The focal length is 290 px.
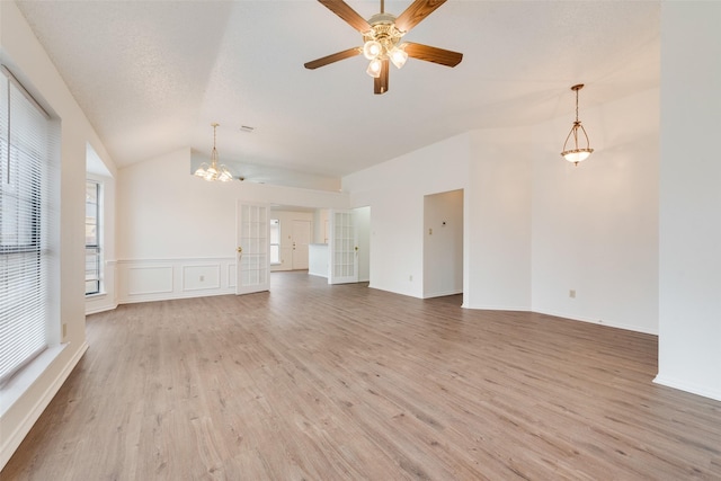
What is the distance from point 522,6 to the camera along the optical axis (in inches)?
91.8

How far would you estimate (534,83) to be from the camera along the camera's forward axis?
3.52m

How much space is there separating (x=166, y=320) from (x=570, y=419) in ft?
16.1

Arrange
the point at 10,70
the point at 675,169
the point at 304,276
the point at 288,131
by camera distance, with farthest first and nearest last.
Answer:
the point at 304,276 → the point at 288,131 → the point at 675,169 → the point at 10,70

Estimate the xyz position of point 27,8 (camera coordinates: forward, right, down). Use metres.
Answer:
(1.71, -1.93, -1.35)

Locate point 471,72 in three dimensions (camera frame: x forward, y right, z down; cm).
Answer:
(325, 123, -185)

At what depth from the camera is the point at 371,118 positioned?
14.8 feet

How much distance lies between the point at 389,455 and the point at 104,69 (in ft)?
11.9

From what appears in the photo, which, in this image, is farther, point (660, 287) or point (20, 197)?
point (660, 287)

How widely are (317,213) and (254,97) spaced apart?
7.71 metres

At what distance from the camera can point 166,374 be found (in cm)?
261

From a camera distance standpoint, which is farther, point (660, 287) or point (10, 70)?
point (660, 287)

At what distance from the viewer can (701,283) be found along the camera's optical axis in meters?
2.27

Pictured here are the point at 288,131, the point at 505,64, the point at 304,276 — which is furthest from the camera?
the point at 304,276

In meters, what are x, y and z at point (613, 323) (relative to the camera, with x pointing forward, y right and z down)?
(4.04, 3.47, 1.14)

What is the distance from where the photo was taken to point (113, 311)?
4.86 m

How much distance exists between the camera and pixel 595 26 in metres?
2.56

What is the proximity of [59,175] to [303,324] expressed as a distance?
2963 millimetres

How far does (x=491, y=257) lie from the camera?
5031 millimetres

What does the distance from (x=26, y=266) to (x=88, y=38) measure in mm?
1659

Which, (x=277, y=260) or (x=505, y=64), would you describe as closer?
(x=505, y=64)

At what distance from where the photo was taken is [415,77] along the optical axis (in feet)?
10.9

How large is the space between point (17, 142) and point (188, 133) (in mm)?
3510
